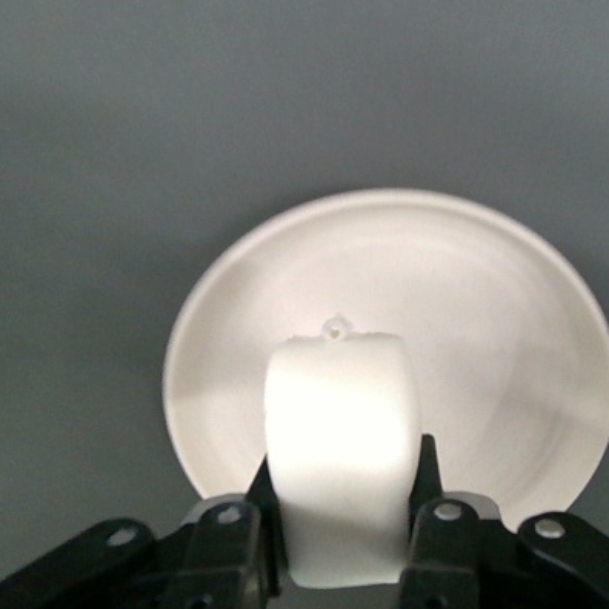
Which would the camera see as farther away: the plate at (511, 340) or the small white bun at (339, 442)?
the plate
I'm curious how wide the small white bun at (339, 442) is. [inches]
1.3 inches
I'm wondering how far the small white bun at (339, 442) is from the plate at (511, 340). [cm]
15.7 centimeters
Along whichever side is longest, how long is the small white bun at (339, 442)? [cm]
5.6 centimeters
